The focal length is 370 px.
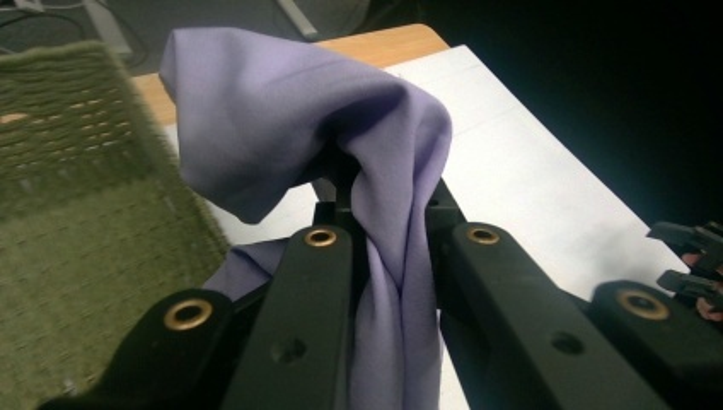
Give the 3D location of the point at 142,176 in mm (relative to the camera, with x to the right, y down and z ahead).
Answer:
(-204, -26, 344)

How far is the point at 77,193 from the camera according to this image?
12.55 inches

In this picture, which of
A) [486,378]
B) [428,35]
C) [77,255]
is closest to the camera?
[486,378]

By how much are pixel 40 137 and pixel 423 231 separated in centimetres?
34.7

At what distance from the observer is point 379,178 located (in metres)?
0.090

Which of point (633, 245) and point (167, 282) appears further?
point (633, 245)

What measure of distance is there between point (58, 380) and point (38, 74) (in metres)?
0.214

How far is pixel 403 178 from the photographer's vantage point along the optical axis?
8.9 cm

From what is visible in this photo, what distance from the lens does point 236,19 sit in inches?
58.26

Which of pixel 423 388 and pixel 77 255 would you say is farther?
pixel 77 255

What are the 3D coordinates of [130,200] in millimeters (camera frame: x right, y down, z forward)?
(-206, -3, 329)

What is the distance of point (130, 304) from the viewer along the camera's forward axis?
289 mm

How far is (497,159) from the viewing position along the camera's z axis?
1.724ft

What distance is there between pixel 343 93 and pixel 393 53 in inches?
21.80

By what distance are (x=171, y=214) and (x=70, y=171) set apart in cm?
9.5

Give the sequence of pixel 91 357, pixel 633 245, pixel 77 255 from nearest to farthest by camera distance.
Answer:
pixel 91 357 < pixel 77 255 < pixel 633 245

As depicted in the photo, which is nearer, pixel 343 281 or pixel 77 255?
pixel 343 281

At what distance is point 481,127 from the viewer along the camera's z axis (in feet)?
1.814

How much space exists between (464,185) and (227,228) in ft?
0.967

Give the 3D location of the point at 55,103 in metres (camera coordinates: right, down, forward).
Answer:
(-0.234, -0.078, 0.281)

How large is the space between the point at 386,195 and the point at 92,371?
28.8 centimetres

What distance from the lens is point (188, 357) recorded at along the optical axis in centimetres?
5.2

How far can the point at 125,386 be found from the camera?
48 millimetres
